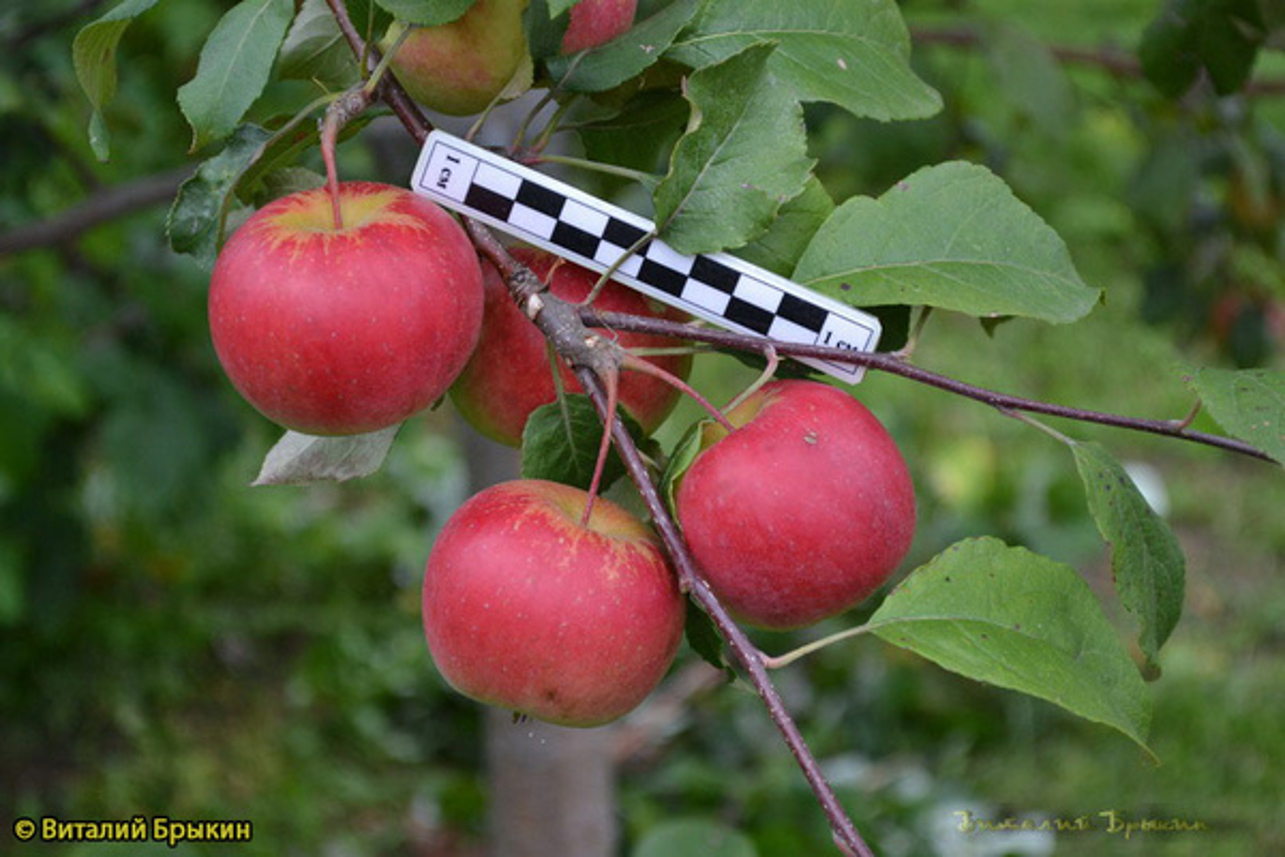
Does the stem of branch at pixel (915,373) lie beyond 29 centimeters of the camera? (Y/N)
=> Y
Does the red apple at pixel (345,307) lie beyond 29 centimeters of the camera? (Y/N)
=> Y
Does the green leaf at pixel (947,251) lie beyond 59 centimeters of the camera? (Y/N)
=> N
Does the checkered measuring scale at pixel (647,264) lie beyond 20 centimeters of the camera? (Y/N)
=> Y
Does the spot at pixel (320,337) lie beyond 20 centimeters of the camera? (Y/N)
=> Y
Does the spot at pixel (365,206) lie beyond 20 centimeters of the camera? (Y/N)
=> Y
